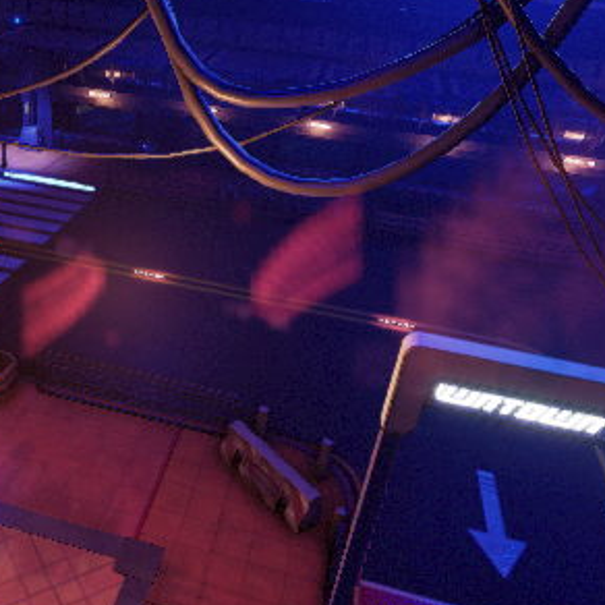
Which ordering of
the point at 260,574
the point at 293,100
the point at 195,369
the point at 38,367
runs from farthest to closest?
the point at 195,369
the point at 38,367
the point at 260,574
the point at 293,100

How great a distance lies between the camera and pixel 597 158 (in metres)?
28.8

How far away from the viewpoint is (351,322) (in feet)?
69.4

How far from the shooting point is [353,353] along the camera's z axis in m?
19.7

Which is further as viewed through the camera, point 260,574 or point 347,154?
point 347,154

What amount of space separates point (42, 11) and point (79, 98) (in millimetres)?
4029

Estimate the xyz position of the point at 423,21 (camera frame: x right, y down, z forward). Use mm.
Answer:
(4372, -10896, 26838)

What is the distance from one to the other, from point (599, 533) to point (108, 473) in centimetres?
1028

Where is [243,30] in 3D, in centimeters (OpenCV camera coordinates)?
(-262, -1132, 2724)

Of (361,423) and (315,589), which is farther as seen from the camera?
(361,423)

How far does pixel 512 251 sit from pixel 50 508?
20.5 meters

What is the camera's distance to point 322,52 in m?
27.4

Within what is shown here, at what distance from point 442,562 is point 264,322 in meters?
8.69

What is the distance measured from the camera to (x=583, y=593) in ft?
45.8

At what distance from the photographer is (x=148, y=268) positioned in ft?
71.8

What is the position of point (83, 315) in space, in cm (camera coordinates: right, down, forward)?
(-653, 40, 1874)

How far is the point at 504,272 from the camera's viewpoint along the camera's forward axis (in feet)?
85.7

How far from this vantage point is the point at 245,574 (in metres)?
12.3

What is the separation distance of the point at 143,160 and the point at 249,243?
6.20 meters

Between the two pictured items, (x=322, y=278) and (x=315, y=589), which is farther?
(x=322, y=278)

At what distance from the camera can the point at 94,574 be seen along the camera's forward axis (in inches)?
452

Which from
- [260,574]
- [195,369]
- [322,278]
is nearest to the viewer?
[260,574]

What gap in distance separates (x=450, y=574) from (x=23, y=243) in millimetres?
16681
